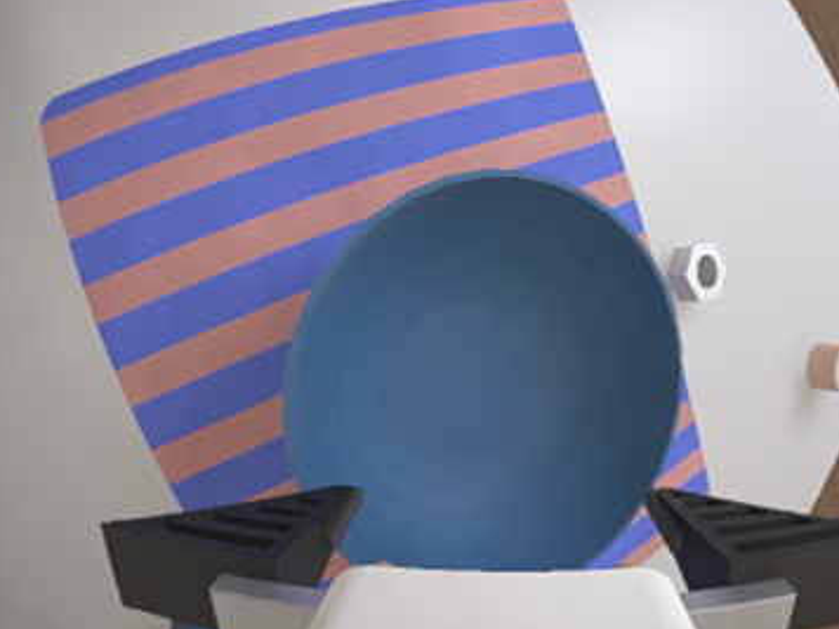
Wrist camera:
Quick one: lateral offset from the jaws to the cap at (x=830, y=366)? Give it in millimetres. 252 to the right
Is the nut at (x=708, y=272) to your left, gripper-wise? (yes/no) No.
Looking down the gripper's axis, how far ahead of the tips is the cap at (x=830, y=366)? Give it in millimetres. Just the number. 248
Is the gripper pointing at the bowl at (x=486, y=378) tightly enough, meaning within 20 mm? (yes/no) Yes.
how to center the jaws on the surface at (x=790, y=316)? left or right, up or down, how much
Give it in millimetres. 217 to the right, then 15 up
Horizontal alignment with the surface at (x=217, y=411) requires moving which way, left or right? left
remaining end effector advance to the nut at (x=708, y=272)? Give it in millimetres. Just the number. 200
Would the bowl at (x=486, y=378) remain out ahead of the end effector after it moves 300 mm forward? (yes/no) No.
